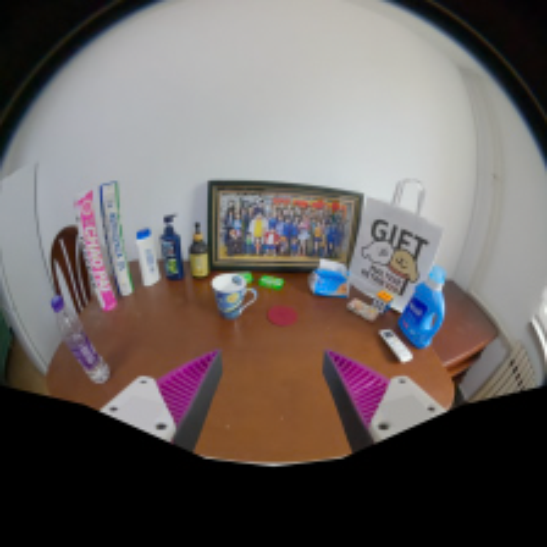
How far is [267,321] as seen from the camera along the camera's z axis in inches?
23.64

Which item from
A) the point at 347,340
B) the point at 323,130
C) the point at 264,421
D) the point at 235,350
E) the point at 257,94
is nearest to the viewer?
the point at 264,421

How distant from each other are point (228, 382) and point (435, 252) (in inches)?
26.57

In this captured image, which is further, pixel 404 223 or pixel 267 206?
pixel 267 206

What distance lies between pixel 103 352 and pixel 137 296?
261 millimetres

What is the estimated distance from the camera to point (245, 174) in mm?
746

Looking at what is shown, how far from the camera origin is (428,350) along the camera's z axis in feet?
1.652

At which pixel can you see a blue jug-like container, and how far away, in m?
(421, 311), 0.507 m

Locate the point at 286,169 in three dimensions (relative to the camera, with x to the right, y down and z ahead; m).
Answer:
(0.046, -0.394, 0.754)

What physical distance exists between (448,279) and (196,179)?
160.9cm

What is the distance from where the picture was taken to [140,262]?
2.081 feet

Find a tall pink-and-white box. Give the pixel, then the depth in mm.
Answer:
(96, 247), 448 mm

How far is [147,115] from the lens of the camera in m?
0.551

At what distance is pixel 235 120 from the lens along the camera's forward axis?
25.07 inches

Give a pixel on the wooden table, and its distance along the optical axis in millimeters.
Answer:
(269, 367), 460 millimeters

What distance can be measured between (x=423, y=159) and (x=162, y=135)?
1.195m

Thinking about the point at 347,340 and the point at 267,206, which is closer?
the point at 347,340

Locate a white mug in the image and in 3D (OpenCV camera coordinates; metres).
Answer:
[233, 296], at (-0.106, 0.062, 0.535)

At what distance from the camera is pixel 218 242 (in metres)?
0.788

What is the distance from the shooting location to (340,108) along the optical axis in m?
0.637

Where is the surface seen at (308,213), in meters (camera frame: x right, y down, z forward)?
(0.131, -0.226, 0.795)

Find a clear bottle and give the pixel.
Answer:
(84, 345)
